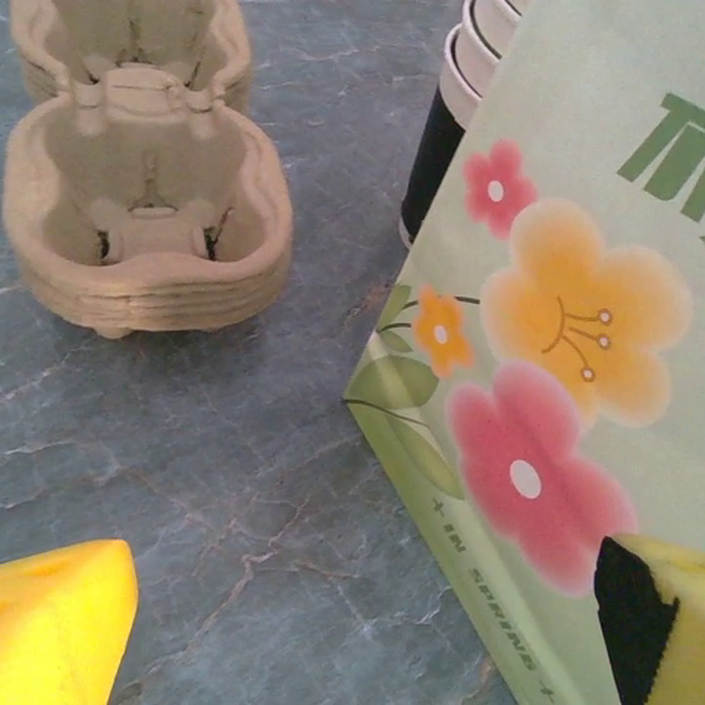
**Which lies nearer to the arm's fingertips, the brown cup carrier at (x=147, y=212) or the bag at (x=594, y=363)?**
the bag

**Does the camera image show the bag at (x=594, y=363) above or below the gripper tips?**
above

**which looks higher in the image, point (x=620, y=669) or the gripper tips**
the gripper tips

